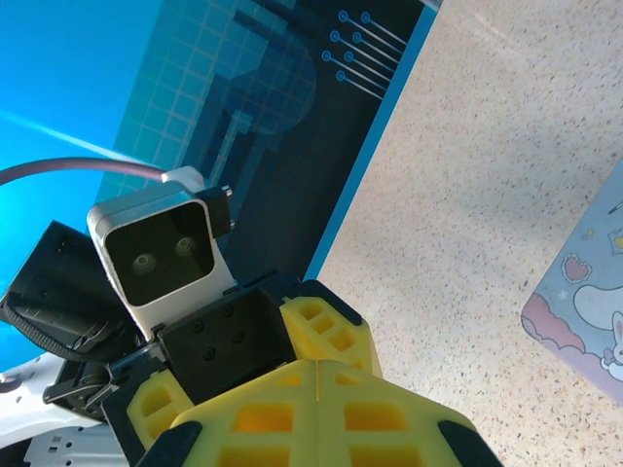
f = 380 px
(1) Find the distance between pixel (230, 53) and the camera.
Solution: Approximately 25.2 inches.
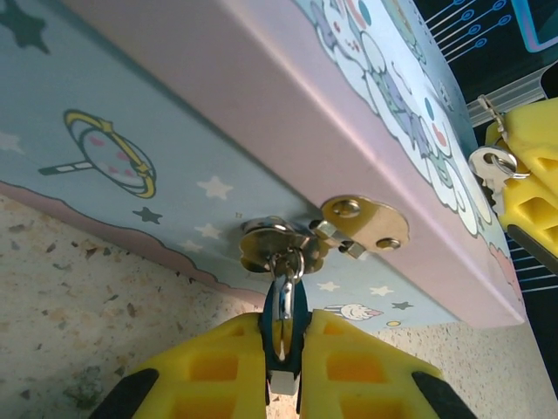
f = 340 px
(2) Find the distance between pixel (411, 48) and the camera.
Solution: Approximately 4.1 inches.
